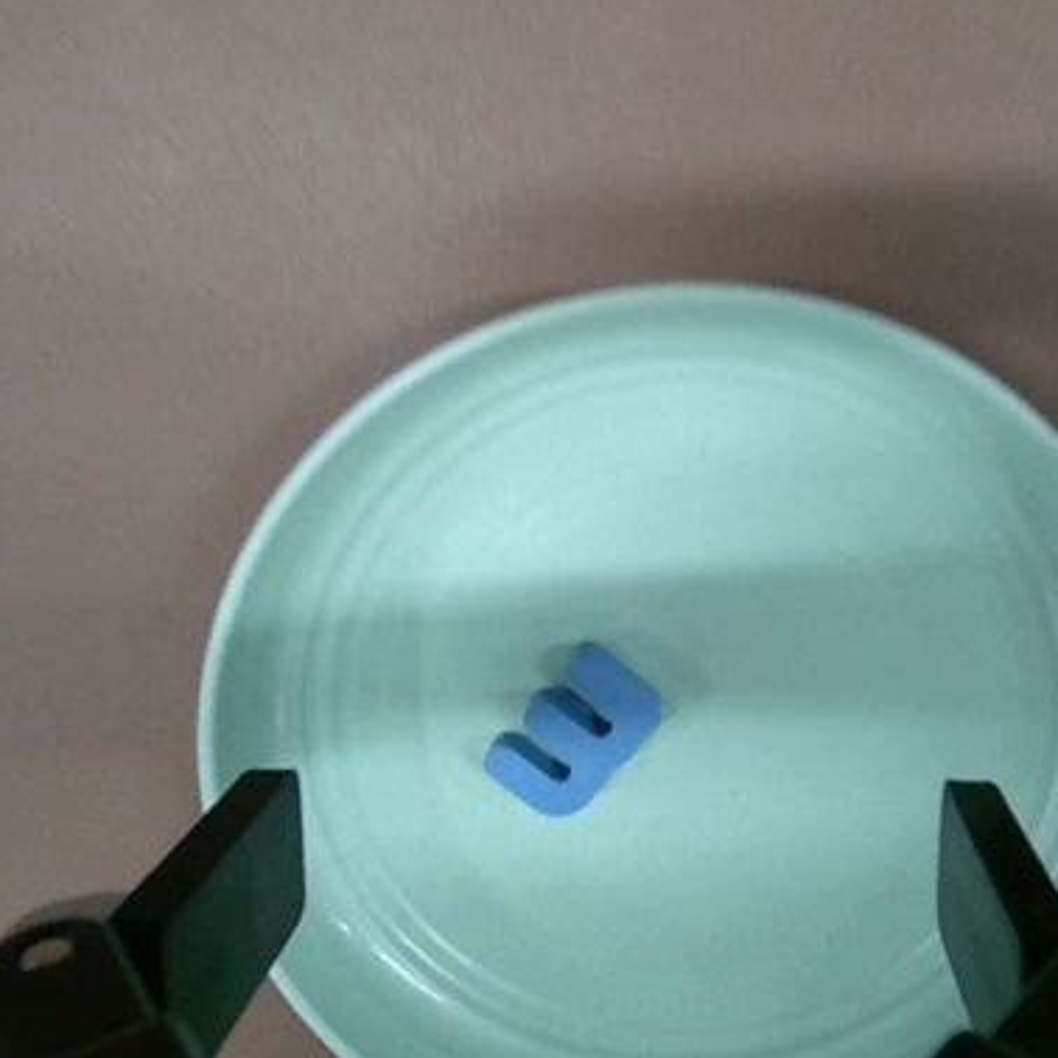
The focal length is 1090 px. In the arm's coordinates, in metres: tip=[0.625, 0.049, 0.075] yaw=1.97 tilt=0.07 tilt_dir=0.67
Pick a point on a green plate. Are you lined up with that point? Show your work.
Green plate: at (351, 552)
Spot straight below the gripper: (638, 653)
Error right in the picture ≈ -0.059 m
Error up in the picture ≈ 0.027 m
Picture right, in the arm's axes = (cos(yaw), sin(yaw)) = (cos(1.97), sin(1.97)) = (-0.389, 0.921)
Picture up, in the arm's axes = (-sin(yaw), cos(yaw)) = (-0.921, -0.389)
Move = error right * picture right + error up * picture up = -0.059 * (-0.389, 0.921) + 0.027 * (-0.921, -0.389) = (-0.002, -0.065) m
New position = tip + move = (0.625, 0.049) + (-0.002, -0.065) = (0.623, -0.016) m
Length of the move = sqrt((-0.002)^2 + (-0.065)^2) = 0.065 m
Lined up (within 0.02 m)? 0.065 >= 0.02, so no
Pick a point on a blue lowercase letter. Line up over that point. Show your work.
Blue lowercase letter: at (577, 731)
Spot straight below the gripper: (638, 653)
Error right in the picture ≈ -0.014 m
Error up in the picture ≈ -0.015 m
Picture right, in the arm's axes = (cos(yaw), sin(yaw)) = (cos(1.97), sin(1.97)) = (-0.389, 0.921)
Picture up, in the arm's axes = (-sin(yaw), cos(yaw)) = (-0.921, -0.389)
Move = error right * picture right + error up * picture up = -0.014 * (-0.389, 0.921) + (-0.015) * (-0.921, -0.389) = (0.019, -0.007) m
New position = tip + move = (0.625, 0.049) + (0.019, -0.007) = (0.644, 0.042) m
Length of the move = sqrt(0.019^2 + (-0.007)^2) = 0.02025 m
Lined up before moving (within 0.02 m)? 0.02025 >= 0.02, so no
